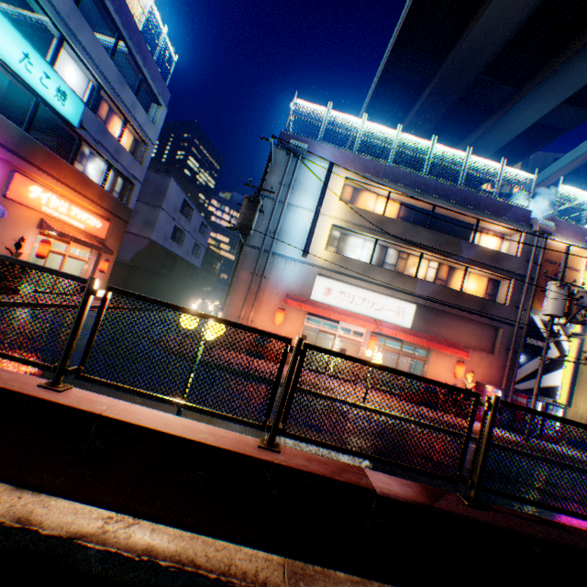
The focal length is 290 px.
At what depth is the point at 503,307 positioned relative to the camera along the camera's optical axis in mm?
17141

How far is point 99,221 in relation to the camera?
59.5ft

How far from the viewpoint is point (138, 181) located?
67.8ft

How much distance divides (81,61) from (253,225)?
11.6 m

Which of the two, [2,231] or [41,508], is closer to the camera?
[41,508]

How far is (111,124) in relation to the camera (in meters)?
17.5

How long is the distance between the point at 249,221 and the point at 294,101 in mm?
9536

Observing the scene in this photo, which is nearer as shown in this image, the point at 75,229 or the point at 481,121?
the point at 75,229

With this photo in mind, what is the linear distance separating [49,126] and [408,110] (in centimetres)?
2997

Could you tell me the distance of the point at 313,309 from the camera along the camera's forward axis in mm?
15523

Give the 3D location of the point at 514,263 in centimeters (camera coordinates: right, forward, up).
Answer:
(1305, 1736, 176)

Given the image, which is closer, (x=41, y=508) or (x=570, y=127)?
(x=41, y=508)

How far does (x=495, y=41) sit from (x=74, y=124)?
86.6 ft

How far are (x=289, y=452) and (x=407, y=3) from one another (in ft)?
102

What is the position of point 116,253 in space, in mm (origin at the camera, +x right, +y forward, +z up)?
(-12464, 20719, 2816)

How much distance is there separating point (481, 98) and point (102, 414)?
3436cm

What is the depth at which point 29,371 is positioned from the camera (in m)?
6.44

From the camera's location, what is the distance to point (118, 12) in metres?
14.9

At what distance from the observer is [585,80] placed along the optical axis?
67.5ft

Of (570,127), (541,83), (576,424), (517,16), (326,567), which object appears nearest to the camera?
(326,567)

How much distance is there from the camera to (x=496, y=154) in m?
32.1

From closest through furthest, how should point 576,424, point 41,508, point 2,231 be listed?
point 41,508 < point 576,424 < point 2,231

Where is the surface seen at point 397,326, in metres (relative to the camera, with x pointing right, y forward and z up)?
(5.84, 16.47, -1.83)
